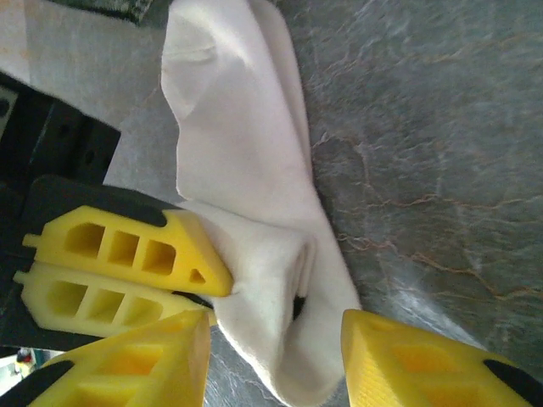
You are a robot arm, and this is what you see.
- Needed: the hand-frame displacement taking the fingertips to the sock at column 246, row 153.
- Left 1.2 centimeters, then up 2.9 centimeters, then forward 6.6 centimeters.
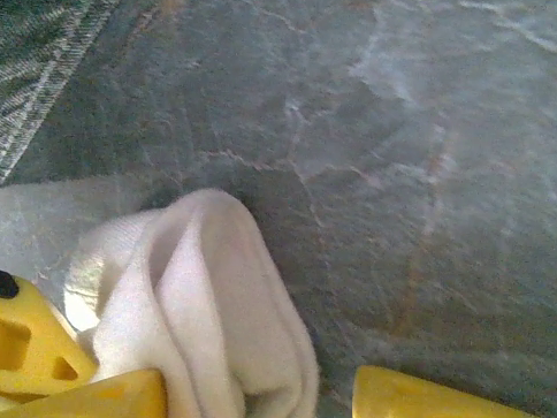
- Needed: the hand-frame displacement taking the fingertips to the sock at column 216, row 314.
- Left 0.8 centimeters, then up 1.6 centimeters, then forward 0.4 centimeters.
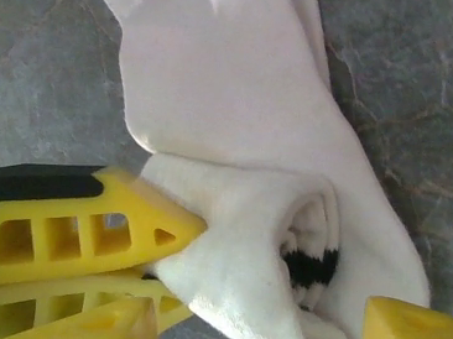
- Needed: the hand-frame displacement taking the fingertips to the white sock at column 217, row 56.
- Left 1.3 centimeters, then up 3.1 centimeters, then forward 7.3 centimeters.
